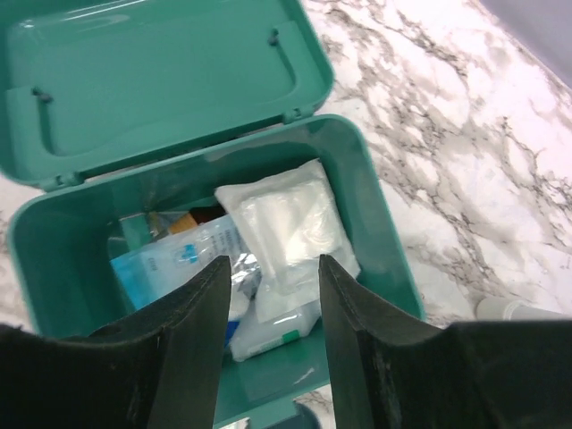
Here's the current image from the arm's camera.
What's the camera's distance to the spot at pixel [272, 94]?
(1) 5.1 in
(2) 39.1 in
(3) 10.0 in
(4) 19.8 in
3
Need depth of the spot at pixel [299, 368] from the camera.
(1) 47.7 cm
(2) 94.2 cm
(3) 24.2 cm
3
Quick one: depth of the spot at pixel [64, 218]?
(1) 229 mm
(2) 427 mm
1
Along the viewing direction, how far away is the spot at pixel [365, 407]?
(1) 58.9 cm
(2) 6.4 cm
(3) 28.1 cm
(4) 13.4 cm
2
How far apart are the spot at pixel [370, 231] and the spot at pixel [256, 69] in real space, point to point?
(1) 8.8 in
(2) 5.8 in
2
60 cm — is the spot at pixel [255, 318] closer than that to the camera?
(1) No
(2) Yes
2
